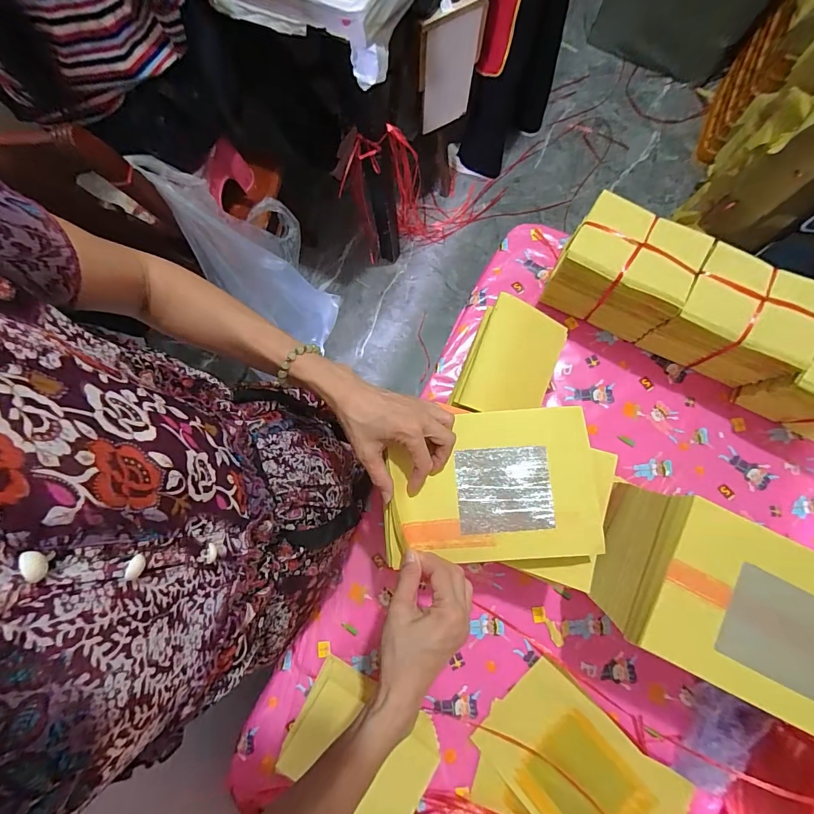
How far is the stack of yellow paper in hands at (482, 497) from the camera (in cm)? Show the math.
Endpoints: (385, 506), (605, 506)
Real span ≈ 24.2 cm
Apparent span = 605 − 385 = 220 px
Focal length ≈ 390 px
Distance = focal length × real span ÷ apparent span = 390 × 24.2 ÷ 220 = 42.9 cm
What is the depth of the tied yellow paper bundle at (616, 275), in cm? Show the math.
Endpoints: (566, 243), (688, 298)
Real span ≈ 20.1 cm
Apparent span = √((688 − 566)² + (298 − 243)²) = 134 px
Distance = focal length × real span ÷ apparent span = 390 × 20.1 ÷ 134 = 58.5 cm
